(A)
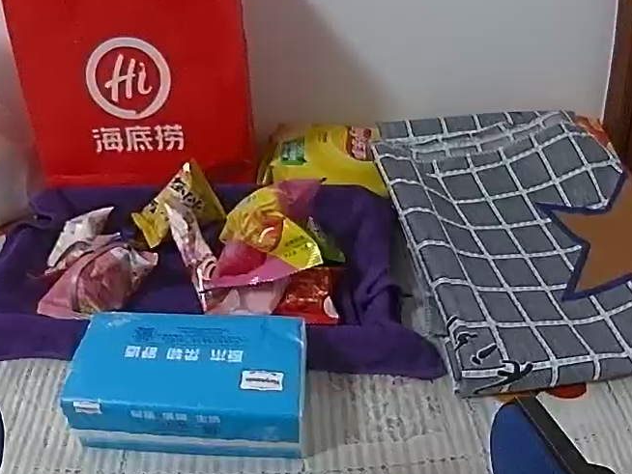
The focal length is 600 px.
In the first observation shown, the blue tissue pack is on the left.
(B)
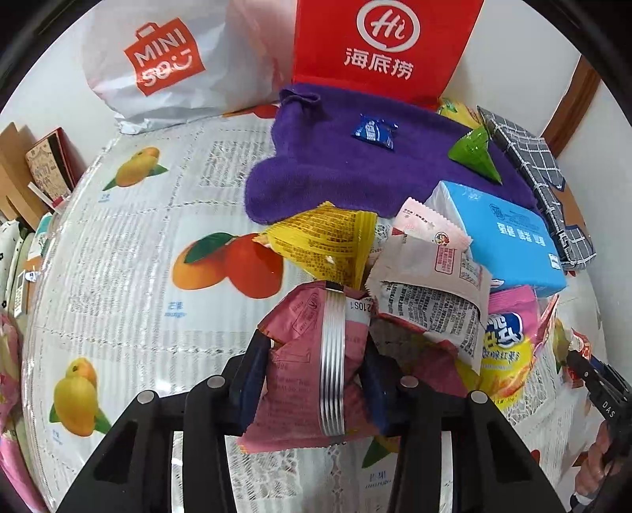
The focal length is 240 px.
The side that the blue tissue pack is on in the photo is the right.
